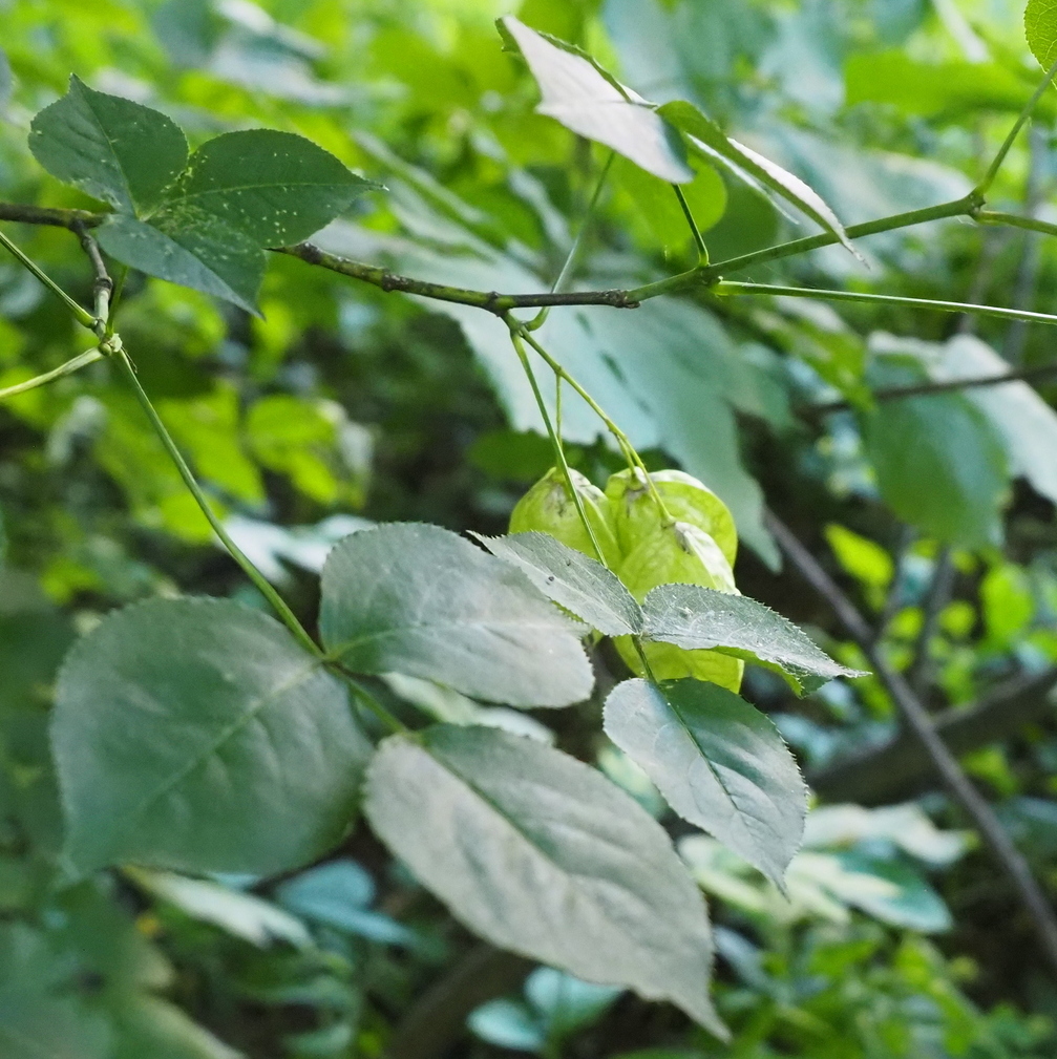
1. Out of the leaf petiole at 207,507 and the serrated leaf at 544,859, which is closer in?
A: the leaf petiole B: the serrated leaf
B
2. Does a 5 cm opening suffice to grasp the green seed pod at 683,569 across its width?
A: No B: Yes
B
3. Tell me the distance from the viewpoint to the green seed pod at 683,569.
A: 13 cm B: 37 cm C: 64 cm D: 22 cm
B
